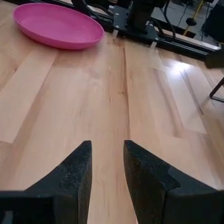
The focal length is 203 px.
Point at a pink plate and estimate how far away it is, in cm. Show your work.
Position in the image: (58, 26)
Edge pixels: (13, 14), (101, 39)
Size in the image = √((101 − 13)² + (39 − 14)²) = 91 px
Physical size ≈ 19.0 cm
Distance from the camera = focal length × physical size / size in the image = 203 × 19.0 / 91 = 42.4 cm
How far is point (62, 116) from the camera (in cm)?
27.0
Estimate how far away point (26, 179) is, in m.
0.20
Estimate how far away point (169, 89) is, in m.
0.40
